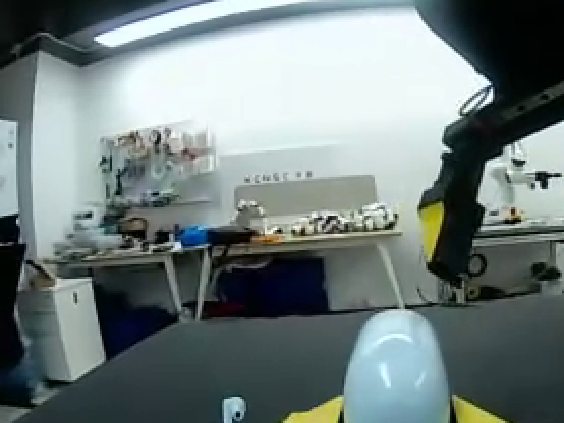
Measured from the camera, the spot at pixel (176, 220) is 3383 mm away.
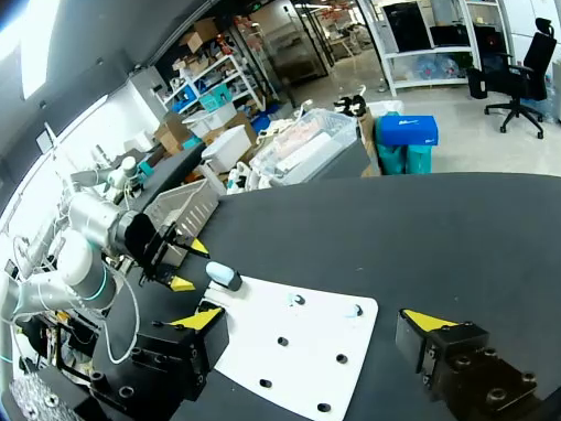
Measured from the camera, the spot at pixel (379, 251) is 294 mm away.
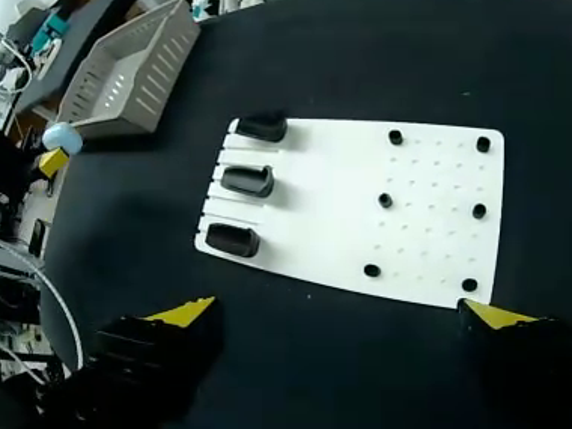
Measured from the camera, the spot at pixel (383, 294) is 247 mm away.
